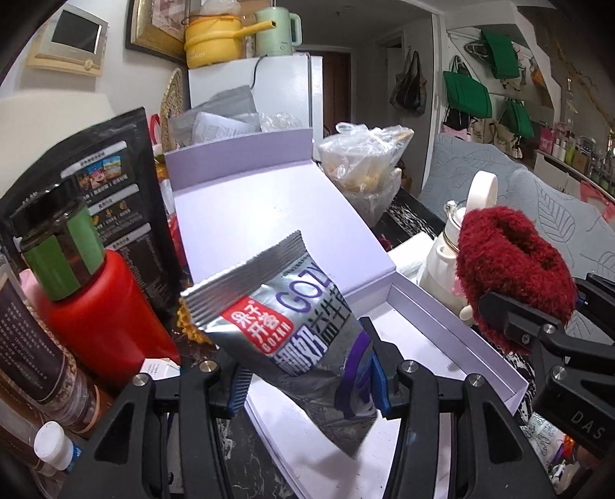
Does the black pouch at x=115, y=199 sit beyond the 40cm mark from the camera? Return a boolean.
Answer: false
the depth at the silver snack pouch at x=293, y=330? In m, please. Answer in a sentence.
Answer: From the viewpoint of this photo, the silver snack pouch at x=293, y=330 is 0.072m away.
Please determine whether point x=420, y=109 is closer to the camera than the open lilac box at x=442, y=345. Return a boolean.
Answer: false
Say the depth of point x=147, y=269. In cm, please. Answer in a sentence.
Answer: From where the picture was taken, point x=147, y=269 is about 23.7cm away.
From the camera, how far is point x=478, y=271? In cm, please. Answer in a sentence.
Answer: Measured from the camera, point x=478, y=271 is 10.6cm away.
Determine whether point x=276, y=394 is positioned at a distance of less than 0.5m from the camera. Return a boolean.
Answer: true
